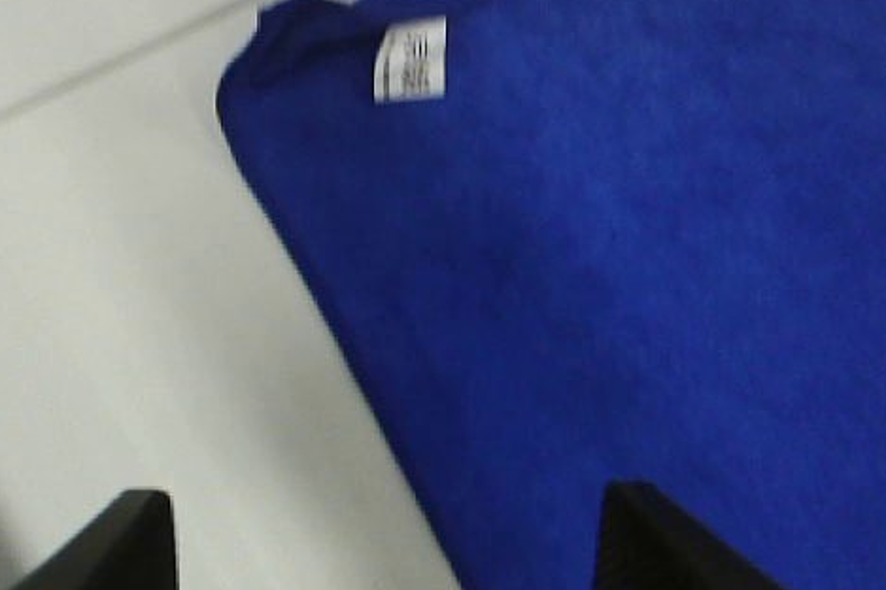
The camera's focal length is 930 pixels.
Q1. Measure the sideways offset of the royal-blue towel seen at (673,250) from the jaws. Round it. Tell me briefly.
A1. 11 centimetres right, more or less.

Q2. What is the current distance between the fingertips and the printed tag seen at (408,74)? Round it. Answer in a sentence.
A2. The printed tag seen at (408,74) is 25 centimetres away.

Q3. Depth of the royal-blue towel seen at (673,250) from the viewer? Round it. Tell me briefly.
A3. Depth: 33 centimetres.

